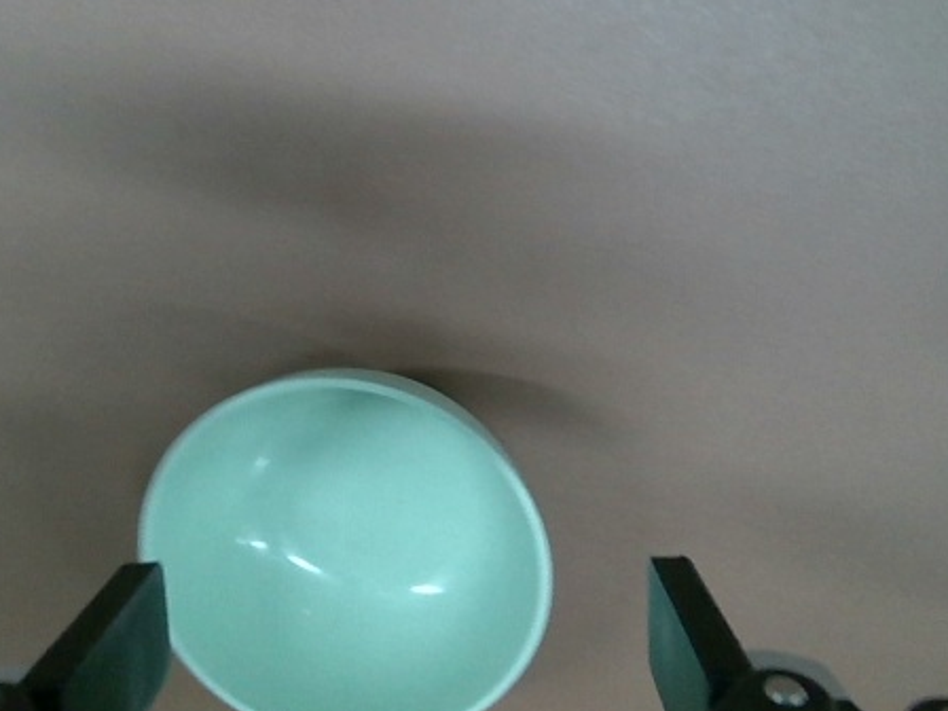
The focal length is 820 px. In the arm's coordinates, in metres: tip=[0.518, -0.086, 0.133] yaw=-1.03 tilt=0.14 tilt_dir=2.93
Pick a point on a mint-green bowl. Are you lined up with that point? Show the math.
Mint-green bowl: at (348, 542)
Where the gripper would land: (468, 352)
Gap right in the picture ≈ -0.046 m
Gap up in the picture ≈ -0.076 m
Picture right, in the arm's axes = (cos(yaw), sin(yaw)) = (cos(-1.03), sin(-1.03)) = (0.515, -0.857)
Picture up, in the arm's axes = (-sin(yaw), cos(yaw)) = (0.857, 0.515)
Move = gap right × picture right + gap up × picture up = -0.046 × (0.515, -0.857) + (-0.076) × (0.857, 0.515) = (-0.089, 0.000) m
Target = tip + move = (0.518, -0.086) + (-0.089, 0.000) = (0.429, -0.086) m
Length of the move = √((-0.089)² + 0.000²) = 0.089 m
Lined up (within 0.02 m)? 0.089 ≥ 0.02, so no
